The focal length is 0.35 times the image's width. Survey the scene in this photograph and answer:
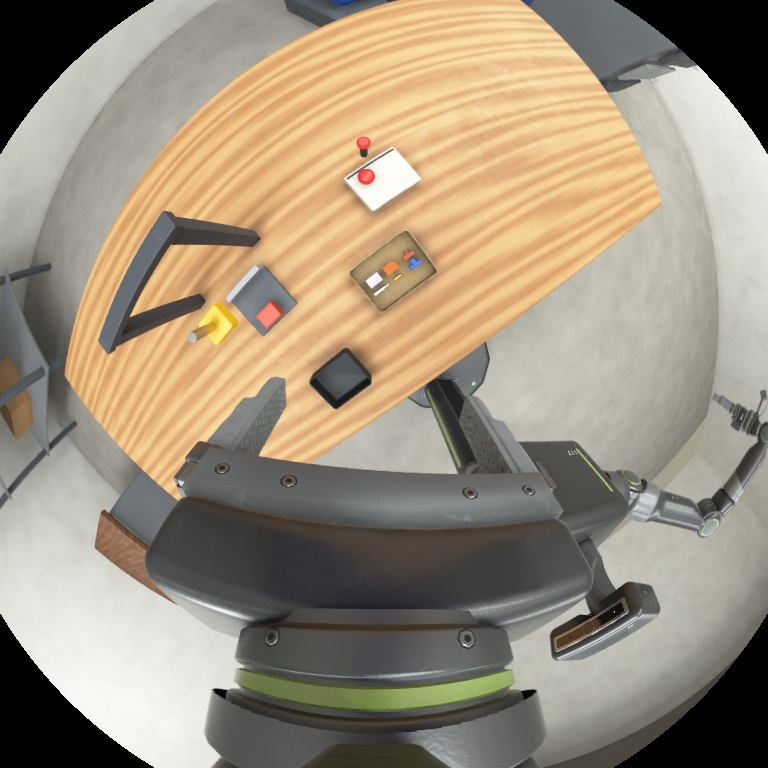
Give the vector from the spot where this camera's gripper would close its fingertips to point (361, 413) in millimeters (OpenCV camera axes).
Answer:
(-54, 68, 548)

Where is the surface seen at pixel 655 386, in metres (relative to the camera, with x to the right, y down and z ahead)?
(2.949, 0.027, 1.864)

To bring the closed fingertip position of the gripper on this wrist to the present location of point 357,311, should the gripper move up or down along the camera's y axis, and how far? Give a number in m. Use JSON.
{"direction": "up", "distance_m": 0.175}

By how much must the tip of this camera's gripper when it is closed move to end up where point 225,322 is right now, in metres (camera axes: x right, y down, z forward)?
(-0.236, -0.104, 0.192)

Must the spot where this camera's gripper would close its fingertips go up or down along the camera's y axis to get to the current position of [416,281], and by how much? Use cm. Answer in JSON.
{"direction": "up", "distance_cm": 23.9}

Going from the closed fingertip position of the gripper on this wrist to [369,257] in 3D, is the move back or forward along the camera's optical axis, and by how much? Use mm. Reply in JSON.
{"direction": "forward", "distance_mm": 375}

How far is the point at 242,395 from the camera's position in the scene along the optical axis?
0.67 metres

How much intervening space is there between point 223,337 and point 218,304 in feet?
0.17

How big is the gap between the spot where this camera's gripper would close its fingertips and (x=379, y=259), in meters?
0.47

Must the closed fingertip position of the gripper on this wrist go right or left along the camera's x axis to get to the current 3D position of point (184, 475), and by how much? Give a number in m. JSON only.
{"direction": "left", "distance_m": 0.062}

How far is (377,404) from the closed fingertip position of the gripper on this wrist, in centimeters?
54.1

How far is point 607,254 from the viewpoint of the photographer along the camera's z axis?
1.31 meters

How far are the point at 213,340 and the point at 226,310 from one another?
52mm

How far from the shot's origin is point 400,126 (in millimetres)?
404

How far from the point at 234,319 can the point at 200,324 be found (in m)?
0.06

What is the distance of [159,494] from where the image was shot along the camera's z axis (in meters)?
1.33

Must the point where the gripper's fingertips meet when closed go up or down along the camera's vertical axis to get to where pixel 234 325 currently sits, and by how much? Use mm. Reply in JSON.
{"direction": "up", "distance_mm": 101}

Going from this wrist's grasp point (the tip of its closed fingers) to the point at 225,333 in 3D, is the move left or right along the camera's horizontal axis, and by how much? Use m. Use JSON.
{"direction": "left", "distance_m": 0.240}

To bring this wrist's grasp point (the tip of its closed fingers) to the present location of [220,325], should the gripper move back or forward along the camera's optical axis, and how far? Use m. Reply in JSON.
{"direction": "forward", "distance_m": 0.193}

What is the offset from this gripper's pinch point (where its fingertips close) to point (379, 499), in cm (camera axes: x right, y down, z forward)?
(0.4, 1.9, -9.8)
